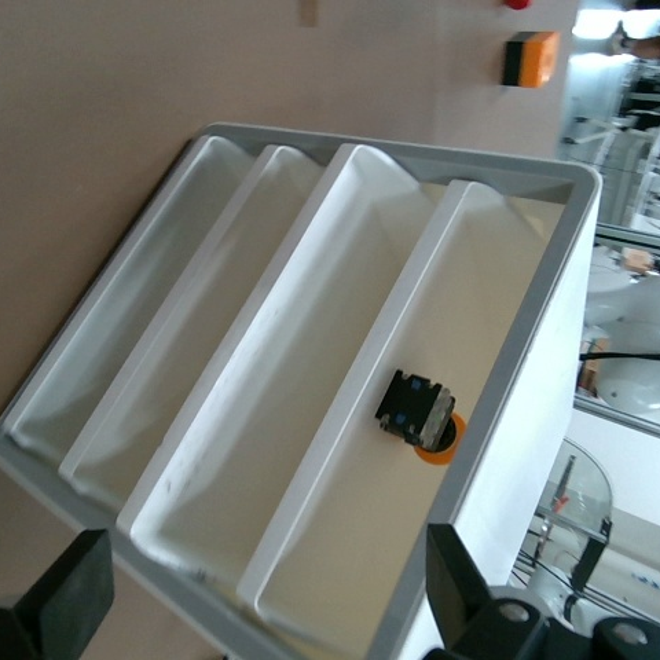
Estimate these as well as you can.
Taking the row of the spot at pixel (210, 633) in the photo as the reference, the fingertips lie above it.
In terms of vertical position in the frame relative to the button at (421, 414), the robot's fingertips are further down.
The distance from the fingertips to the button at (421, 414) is 14.7 cm.
